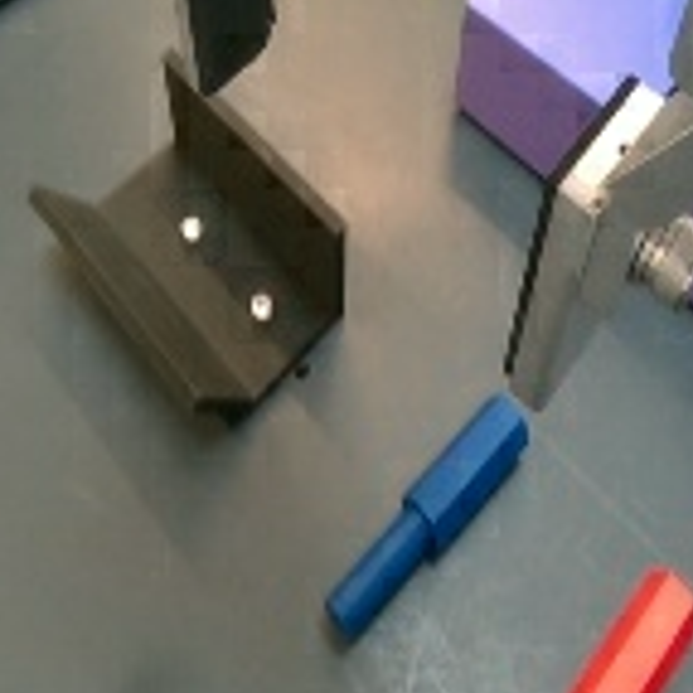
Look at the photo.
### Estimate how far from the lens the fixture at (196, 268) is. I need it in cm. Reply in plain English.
The distance between the lens and the fixture at (196, 268) is 36.1 centimetres.

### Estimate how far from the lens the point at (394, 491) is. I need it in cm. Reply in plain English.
The distance between the lens and the point at (394, 491) is 32.2 centimetres.

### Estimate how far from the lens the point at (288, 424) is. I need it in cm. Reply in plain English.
The distance between the lens and the point at (288, 424) is 33.4 centimetres.

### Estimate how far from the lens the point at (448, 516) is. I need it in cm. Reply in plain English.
The distance between the lens and the point at (448, 516) is 29.9 centimetres.

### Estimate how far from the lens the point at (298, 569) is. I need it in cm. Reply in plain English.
The distance between the lens and the point at (298, 569) is 30.6 centimetres.

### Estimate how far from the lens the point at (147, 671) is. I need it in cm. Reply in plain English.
The distance between the lens and the point at (147, 671) is 28.7 centimetres.

